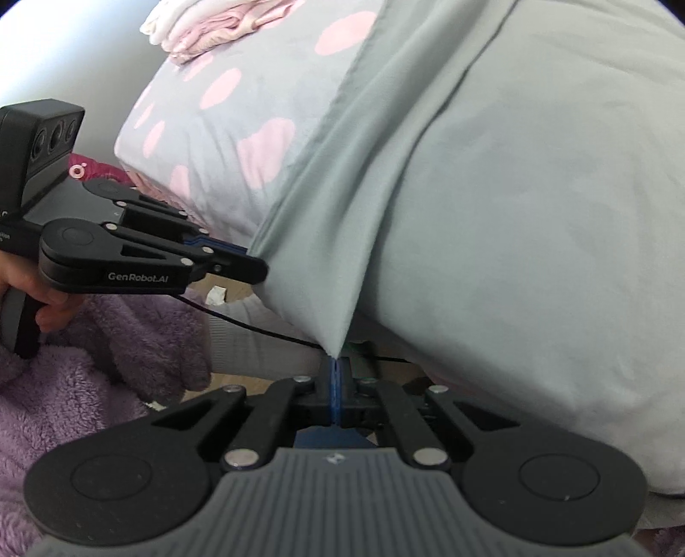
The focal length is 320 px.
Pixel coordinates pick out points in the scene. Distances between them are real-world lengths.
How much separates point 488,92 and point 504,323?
0.435ft

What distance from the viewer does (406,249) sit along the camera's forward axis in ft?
0.541

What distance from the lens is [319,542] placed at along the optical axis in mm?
37

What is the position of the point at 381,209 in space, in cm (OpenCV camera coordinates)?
(2.1, -4.1, 15.8)

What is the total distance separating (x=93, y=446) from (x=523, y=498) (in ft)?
0.292

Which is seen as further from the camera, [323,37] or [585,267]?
[323,37]

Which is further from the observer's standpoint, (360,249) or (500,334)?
(360,249)

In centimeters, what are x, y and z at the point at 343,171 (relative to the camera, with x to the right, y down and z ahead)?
(0.1, -6.3, 16.1)

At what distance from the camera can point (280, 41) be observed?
28.7cm

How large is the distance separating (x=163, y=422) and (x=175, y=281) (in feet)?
0.271

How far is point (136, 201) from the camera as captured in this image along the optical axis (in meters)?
0.158

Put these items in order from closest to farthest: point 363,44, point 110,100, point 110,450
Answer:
point 110,450, point 363,44, point 110,100

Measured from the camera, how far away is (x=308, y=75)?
9.41 inches

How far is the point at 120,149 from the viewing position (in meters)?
0.568

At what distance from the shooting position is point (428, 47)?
16.2 centimetres

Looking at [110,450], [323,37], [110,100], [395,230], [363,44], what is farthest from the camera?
[110,100]

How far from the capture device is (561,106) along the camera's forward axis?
12.4cm

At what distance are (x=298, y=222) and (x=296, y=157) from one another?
63 mm

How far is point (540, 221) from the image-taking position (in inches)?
4.99

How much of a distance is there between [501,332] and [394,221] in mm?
77

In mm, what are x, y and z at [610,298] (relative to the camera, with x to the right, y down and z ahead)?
(121, 4, 106)

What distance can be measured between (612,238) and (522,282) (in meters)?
0.053

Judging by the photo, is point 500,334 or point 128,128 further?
point 128,128
